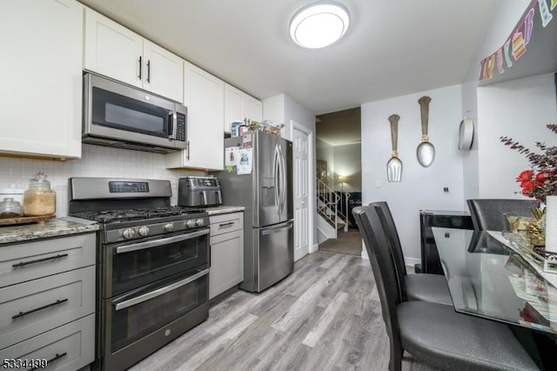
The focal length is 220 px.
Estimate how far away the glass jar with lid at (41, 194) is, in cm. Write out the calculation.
Opposite edges: (39, 172), (39, 216)
Physical span ≈ 27.9 cm
Apparent span = 216 − 172 = 44 px
Depth = focal length × physical span / apparent span = 220 × 27.9 / 44 = 139.5 cm
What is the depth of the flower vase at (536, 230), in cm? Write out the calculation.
Opposite edges: (536, 208), (535, 248)
Physical span ≈ 19.2 cm
Apparent span = √((536 − 535)² + (248 − 208)²) = 40 px
Depth = focal length × physical span / apparent span = 220 × 19.2 / 40 = 105.6 cm
